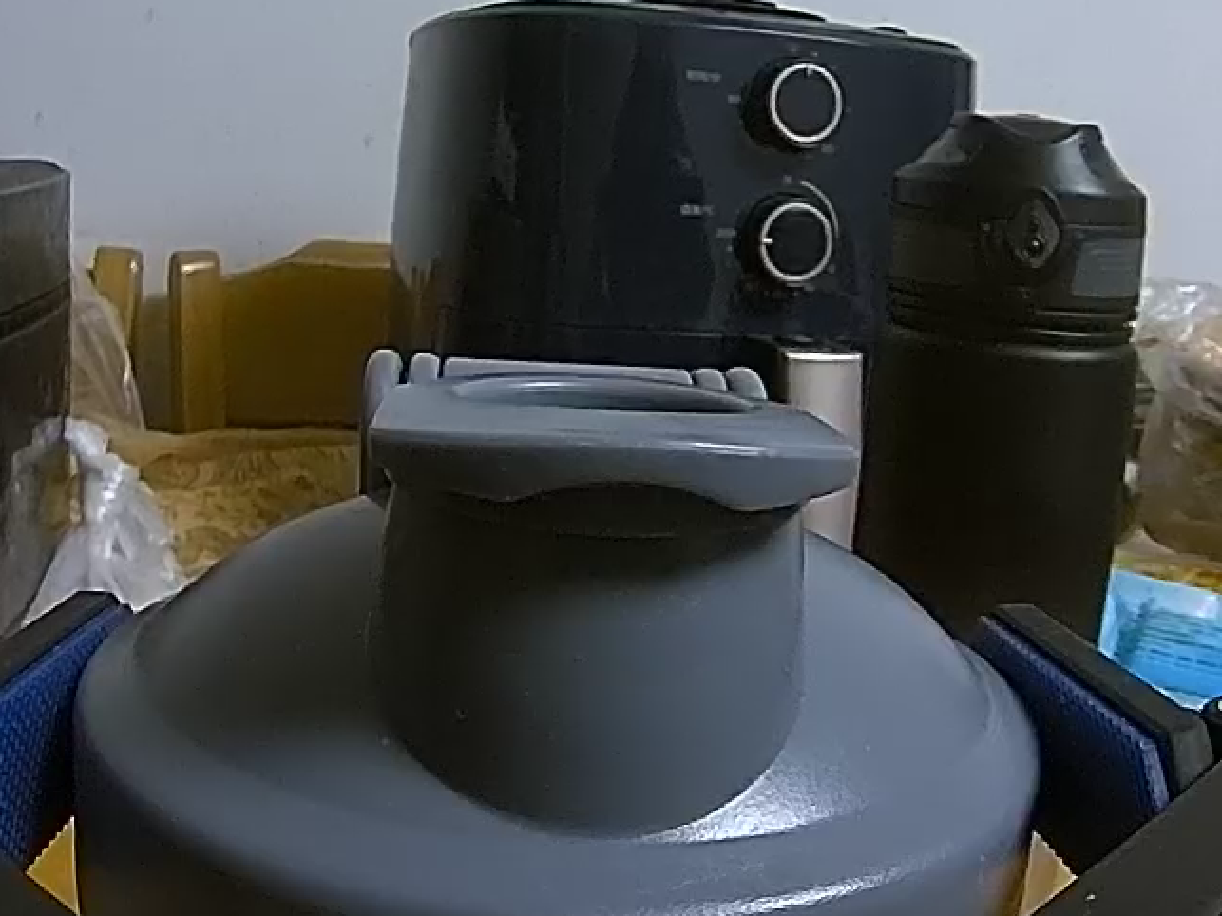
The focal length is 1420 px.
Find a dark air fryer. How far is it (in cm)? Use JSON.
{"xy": [658, 185], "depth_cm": 57.0}
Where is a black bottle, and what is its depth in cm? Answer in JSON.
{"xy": [1008, 373], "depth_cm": 34.3}
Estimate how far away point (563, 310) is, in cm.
58.2
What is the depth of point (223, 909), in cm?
9.2
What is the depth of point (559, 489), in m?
0.09
